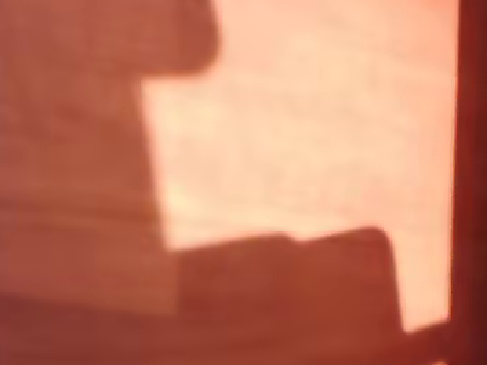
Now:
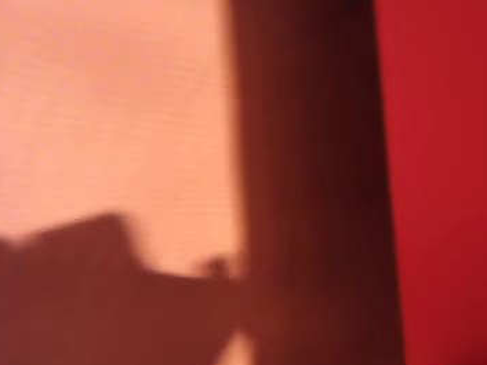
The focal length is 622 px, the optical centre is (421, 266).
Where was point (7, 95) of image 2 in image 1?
out of view
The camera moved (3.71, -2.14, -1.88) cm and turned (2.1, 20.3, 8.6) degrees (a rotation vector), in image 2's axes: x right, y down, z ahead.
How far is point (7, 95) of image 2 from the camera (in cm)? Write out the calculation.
Same point in image 1: out of view, so can't triangulate
Estimated depth ~ 15.8 cm
